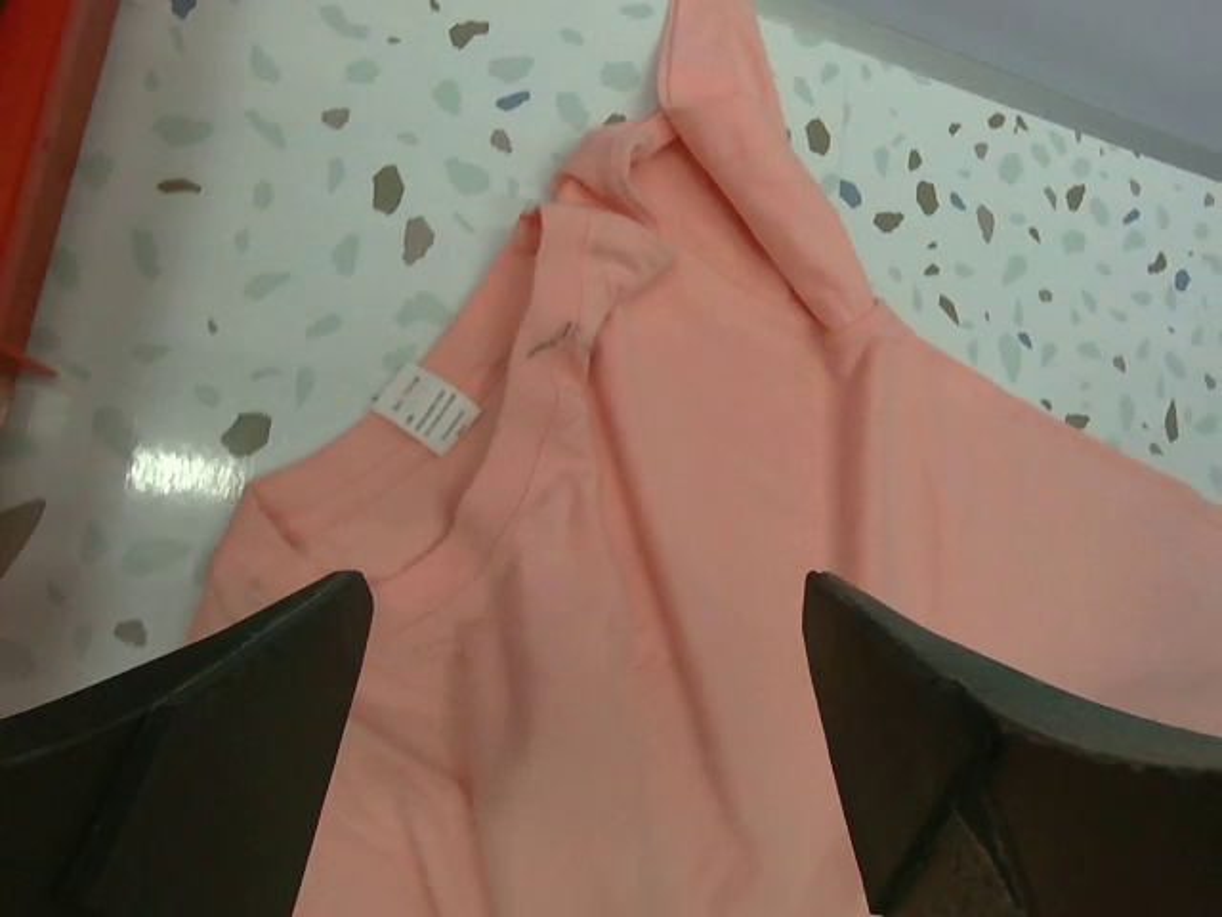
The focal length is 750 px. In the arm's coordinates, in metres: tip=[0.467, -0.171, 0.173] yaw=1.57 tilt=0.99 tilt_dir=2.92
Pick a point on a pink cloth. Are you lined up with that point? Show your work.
Pink cloth: at (583, 736)
Spot straight below the gripper: (473, 566)
Gap right in the image ~ 0.047 m
Gap up in the image ~ -0.070 m
Image right, in the arm's axes = (cos(yaw), sin(yaw)) = (cos(1.57), sin(1.57)) = (0.001, 1.000)
Image up, in the arm's axes = (-sin(yaw), cos(yaw)) = (-1.000, 0.001)
Move = gap right * image right + gap up * image up = 0.047 * (0.001, 1.000) + (-0.070) * (-1.000, 0.001) = (0.070, 0.047) m
Target = tip + move = (0.467, -0.171) + (0.070, 0.047) = (0.537, -0.124) m
Distance to move = sqrt(0.070**2 + 0.047**2) = 0.084 m
Lined up (within 0.02 m)? 0.084 >= 0.02, so no
